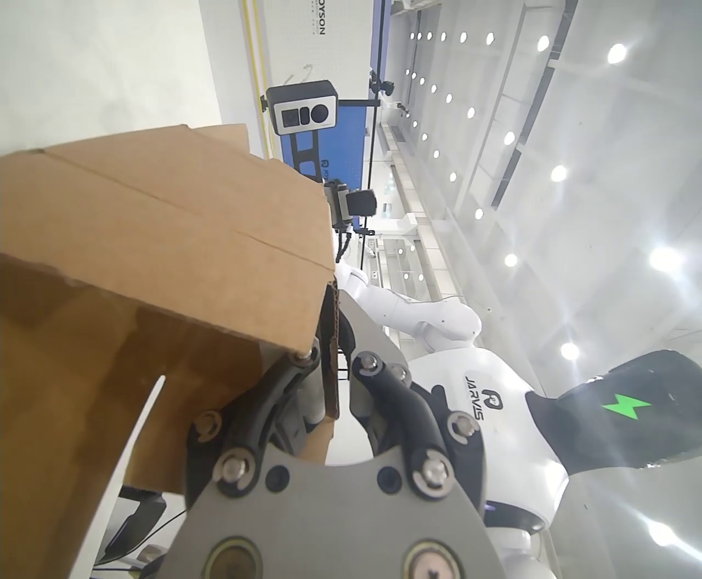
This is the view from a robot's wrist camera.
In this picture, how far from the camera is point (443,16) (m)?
Its depth is about 5.38 m.
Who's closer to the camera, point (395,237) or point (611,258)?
Point (611,258) is nearer.
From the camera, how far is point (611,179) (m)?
About 3.16 m.
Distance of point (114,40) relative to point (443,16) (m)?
approx 8.28 m
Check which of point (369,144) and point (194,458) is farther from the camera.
Point (369,144), by depth.
